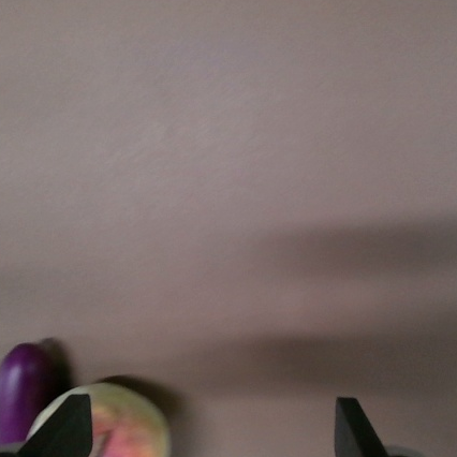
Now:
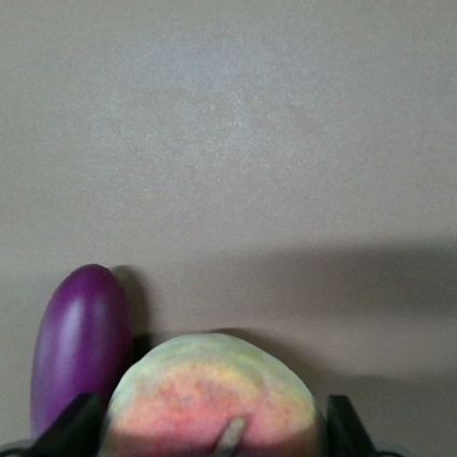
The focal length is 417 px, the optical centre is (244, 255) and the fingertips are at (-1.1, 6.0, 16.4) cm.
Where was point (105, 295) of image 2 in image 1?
[34, 364]
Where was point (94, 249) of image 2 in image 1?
[30, 327]
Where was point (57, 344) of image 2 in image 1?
[4, 396]
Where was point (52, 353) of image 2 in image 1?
[1, 401]
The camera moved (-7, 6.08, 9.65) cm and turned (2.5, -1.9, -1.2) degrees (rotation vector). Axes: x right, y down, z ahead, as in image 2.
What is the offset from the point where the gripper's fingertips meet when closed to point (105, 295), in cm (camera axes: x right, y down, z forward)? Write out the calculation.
Match in image 1: (34, 364)
Lens distortion: small
Corrected for the turn = (34, 364) rotated by (-2.5, 1.9, 1.2) degrees = (46, 377)
Disparity in y = 377 - 295 = 82 px
Pixels from centre = 377 - 255 = 122 px
Depth = (focal length × move down - pixels from centre × move ahead) / disparity = (417 × 6.08 - 122 × 9.65) / 82 = (2535.36 - 1177.3) / 82 = 1358.06 / 82 = 16.6 cm
Right of the camera = (x - centre x) × depth / focal length = (105 - 244) × 16.6 / 417 = -5.5 cm
Down from the camera = (y - centre y) × depth / focal length = (295 - 255) × 16.6 / 417 = 1.6 cm
Offset = (right, down, depth) - fingertips = (-5.5, 1.6, 16.6) - (-1.1, 6.0, 16.4) = (-4.4, -4.4, 0.2) cm
Between the fingers? no
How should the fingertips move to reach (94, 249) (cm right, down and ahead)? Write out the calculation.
Match in image 1: (30, 327)
Lens distortion: small
Corrected for the turn = (30, 327) rotated by (-2.5, 1.9, 1.2) degrees = (44, 340)
Disparity in y = 340 - 249 = 91 px
Pixels from centre = 340 - 255 = 85 px
Depth = (focal length × move down - pixels from centre × move ahead) / disparity = (417 × 6.08 - 85 × 9.65) / 91 = (2535.36 - 820.25) / 91 = 1715.11 / 91 = 18.8 cm
Right of the camera = (x - centre x) × depth / focal length = (94 - 244) × 18.8 / 417 = -6.8 cm
Down from the camera = (y - centre y) × depth / focal length = (249 - 255) × 18.8 / 417 = -0.3 cm
Offset = (right, down, depth) - fingertips = (-6.8, -0.3, 18.8) - (-1.1, 6.0, 16.4) = (-5.7, -6.3, 2.4) cm
Between the fingers? no
